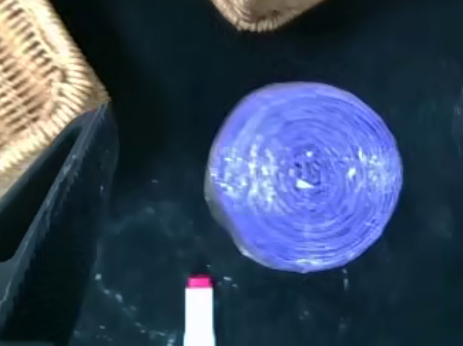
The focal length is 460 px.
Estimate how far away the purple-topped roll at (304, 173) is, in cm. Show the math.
Real size ~ 6.2 cm
Edge pixels: (260, 262), (345, 93)
Size in pixels = sqrt((345 - 260)**2 + (262 - 93)**2) = 189 px
Depth = focal length * real size / size in pixels = 460 * 6.2 / 189 = 15.1 cm
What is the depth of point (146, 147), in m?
0.257
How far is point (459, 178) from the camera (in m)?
0.275
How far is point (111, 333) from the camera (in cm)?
23.9
